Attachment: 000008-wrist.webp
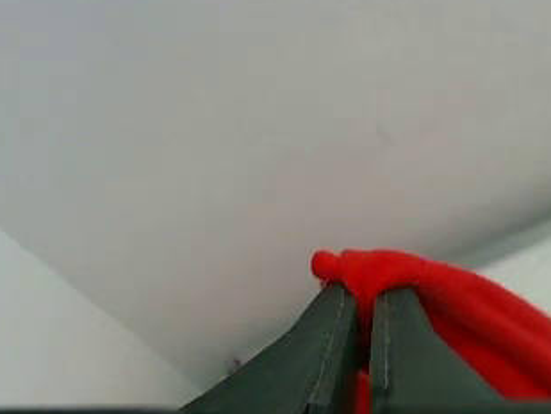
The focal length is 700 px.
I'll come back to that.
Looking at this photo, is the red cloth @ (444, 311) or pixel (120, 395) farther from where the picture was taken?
Pixel (120, 395)
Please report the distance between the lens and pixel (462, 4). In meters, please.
Roughly 0.614 metres
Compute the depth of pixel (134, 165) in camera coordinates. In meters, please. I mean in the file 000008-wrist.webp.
Roughly 0.696 metres
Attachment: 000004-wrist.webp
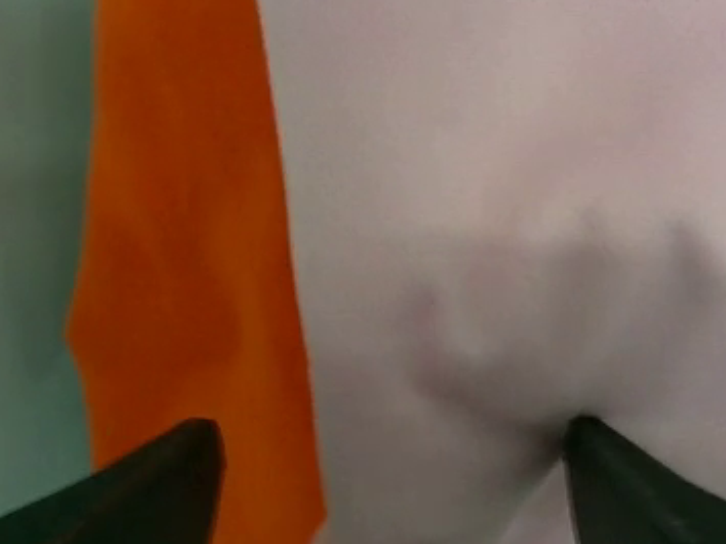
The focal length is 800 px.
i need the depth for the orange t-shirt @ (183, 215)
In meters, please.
Roughly 0.162 metres
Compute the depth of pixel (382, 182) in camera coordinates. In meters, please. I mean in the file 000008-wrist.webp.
Roughly 0.749 metres
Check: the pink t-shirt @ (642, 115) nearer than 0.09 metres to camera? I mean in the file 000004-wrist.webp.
Nope
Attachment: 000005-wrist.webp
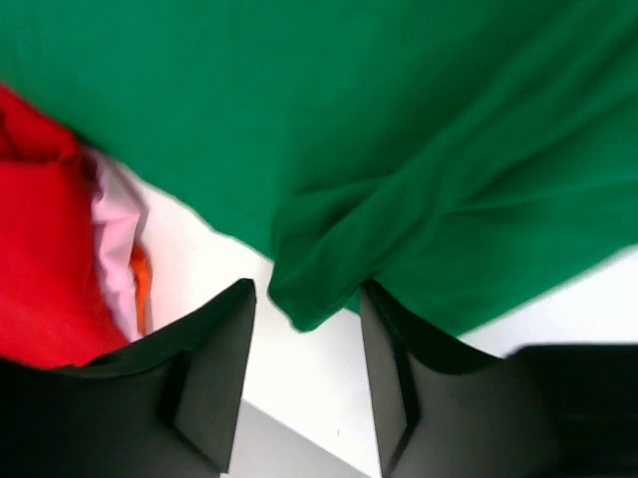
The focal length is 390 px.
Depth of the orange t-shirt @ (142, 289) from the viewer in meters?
Roughly 0.280 metres
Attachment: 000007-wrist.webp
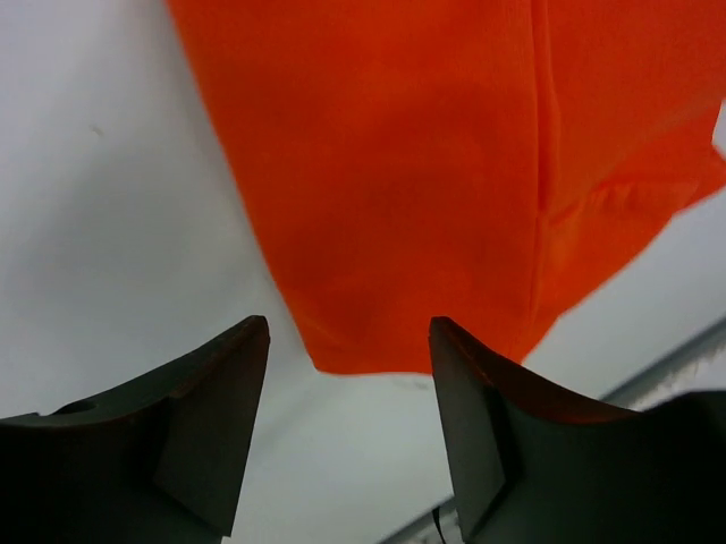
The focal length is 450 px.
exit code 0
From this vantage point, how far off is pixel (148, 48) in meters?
Roughly 0.152 metres
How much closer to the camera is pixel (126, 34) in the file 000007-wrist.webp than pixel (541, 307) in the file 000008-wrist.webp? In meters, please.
0.588 metres
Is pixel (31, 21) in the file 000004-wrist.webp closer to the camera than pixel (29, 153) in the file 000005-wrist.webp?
Nope
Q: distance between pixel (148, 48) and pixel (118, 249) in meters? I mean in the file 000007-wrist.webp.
Roughly 0.085 metres
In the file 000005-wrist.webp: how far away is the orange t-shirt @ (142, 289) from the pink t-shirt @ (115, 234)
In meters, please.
Roughly 0.068 metres
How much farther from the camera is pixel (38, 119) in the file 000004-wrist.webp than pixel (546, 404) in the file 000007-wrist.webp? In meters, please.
0.162 metres
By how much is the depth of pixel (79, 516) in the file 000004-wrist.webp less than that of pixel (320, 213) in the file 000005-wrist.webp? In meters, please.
0.062 metres
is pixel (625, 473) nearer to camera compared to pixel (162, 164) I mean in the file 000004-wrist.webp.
Yep
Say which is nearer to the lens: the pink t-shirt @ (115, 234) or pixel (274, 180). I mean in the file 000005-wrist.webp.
Pixel (274, 180)
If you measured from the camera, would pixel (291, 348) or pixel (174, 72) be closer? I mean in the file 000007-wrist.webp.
Pixel (174, 72)
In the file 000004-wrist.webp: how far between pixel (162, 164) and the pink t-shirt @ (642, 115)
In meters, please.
Roughly 0.091 metres
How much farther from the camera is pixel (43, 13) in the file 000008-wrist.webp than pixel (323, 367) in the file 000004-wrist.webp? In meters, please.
0.443 metres
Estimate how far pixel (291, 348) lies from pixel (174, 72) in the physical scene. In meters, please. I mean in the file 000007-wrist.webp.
Roughly 0.140 metres
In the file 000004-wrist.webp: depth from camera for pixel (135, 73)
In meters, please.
Roughly 0.160 metres
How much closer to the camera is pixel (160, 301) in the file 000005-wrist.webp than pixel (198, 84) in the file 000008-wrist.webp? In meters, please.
0.338 metres
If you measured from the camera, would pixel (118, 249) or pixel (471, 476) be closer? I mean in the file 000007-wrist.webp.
Pixel (471, 476)
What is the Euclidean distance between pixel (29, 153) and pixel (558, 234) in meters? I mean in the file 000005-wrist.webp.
Roughly 0.234 metres
